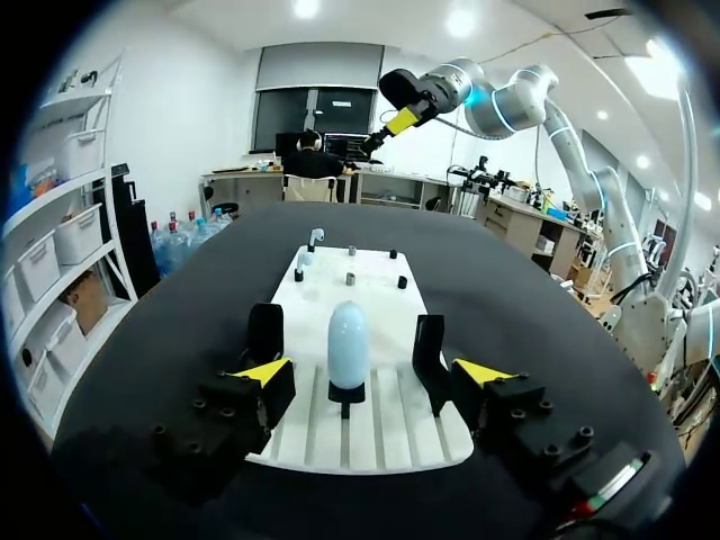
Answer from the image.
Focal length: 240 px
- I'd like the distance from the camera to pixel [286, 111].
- 235.7 cm
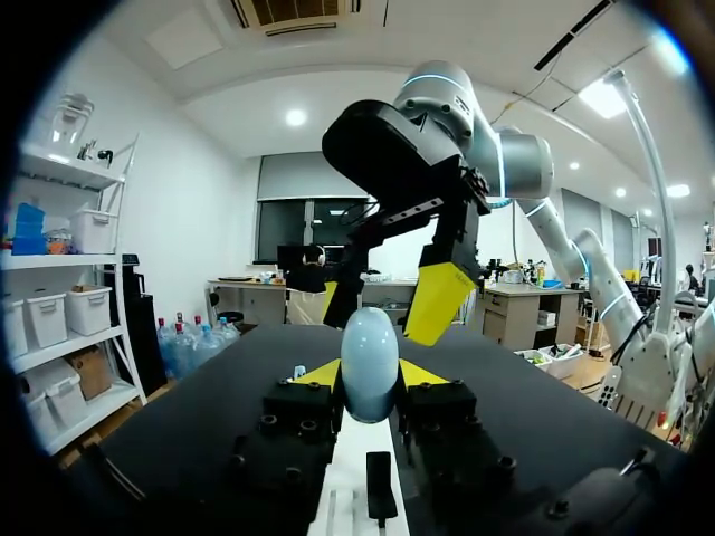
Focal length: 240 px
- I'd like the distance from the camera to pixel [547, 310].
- 177.3 cm
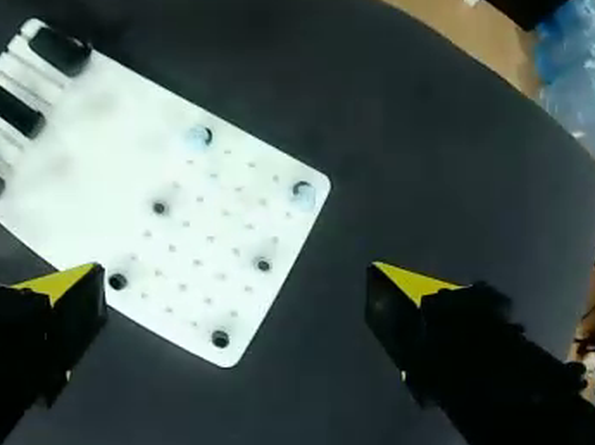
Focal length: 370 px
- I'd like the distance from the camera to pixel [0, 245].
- 21.5 cm
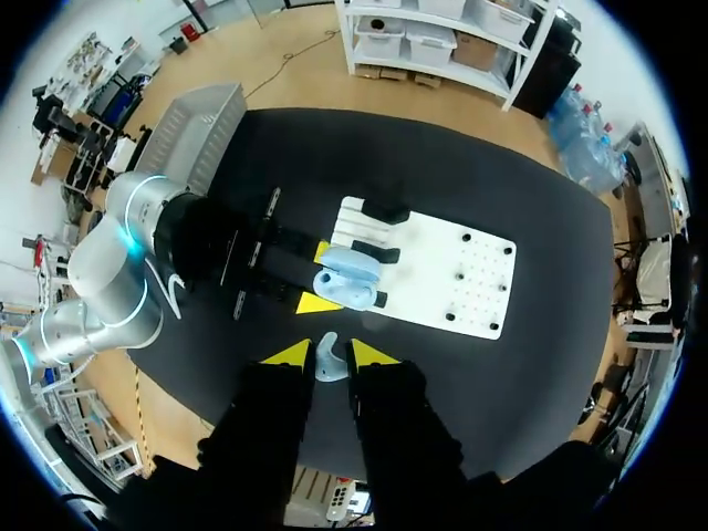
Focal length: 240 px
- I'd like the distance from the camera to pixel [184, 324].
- 37.1 cm
